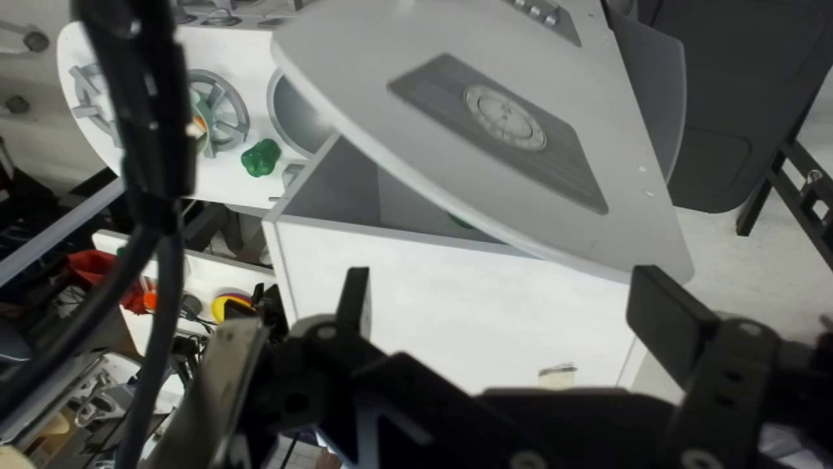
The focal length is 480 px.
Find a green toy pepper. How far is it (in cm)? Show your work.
Pixel: (258, 158)
Endpoints: (246, 170), (278, 147)
Apparent size = √((278 − 246)² + (170 − 147)²) = 39 px
Real size ≈ 5.9 cm
Depth = focal length × real size / apparent size = 480 × 5.9 / 39 = 72.6 cm
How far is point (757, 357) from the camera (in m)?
0.101
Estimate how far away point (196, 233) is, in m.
1.797
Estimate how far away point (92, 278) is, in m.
1.342
